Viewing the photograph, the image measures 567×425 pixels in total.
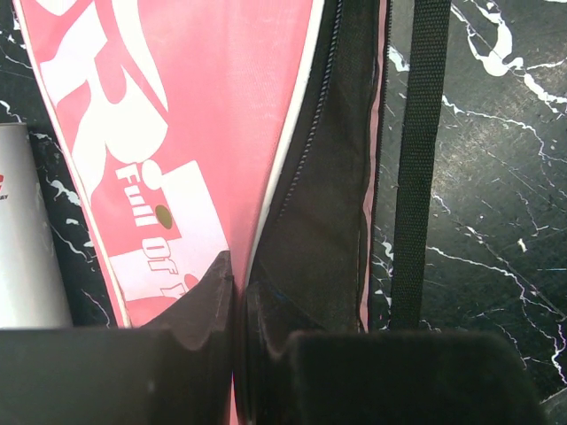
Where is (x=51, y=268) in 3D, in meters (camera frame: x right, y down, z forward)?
(-0.175, 0.043, 0.273)

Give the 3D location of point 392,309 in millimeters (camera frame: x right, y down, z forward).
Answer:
(72, 65, 264)

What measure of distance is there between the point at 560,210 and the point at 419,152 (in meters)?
0.085

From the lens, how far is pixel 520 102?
8.80 inches

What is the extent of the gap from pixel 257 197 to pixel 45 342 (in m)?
0.077

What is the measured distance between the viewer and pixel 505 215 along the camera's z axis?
9.41 inches

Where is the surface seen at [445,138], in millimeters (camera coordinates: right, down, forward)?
(93, -43, 233)

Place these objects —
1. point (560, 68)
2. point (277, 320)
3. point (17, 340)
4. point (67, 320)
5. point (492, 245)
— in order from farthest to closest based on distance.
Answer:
point (67, 320) → point (492, 245) → point (560, 68) → point (277, 320) → point (17, 340)

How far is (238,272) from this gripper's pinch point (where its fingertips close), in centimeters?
3.6

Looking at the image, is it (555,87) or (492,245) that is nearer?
(555,87)

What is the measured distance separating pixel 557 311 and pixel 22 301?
1.142ft

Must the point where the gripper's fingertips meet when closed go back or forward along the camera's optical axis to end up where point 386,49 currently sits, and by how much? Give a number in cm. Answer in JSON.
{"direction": "forward", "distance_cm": 7.6}

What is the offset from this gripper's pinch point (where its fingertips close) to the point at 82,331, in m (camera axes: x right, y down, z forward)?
(0.000, -0.009, -0.117)

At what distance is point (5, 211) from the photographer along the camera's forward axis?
235mm

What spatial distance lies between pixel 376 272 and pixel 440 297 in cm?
4.3

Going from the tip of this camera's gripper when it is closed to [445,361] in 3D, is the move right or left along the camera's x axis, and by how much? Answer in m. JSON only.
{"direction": "right", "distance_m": 0.030}

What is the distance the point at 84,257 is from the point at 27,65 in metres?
0.147

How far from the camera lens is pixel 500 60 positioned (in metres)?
0.220

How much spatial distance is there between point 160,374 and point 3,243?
0.269 meters

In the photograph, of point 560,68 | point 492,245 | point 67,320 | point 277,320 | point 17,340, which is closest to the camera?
point 17,340

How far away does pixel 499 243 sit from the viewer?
244 mm

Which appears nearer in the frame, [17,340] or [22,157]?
[17,340]

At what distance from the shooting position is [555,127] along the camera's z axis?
0.224 meters

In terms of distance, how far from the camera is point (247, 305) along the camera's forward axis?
0.095 metres

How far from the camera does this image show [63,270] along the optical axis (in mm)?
298

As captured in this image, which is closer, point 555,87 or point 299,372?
point 299,372

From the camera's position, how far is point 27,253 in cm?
25.1
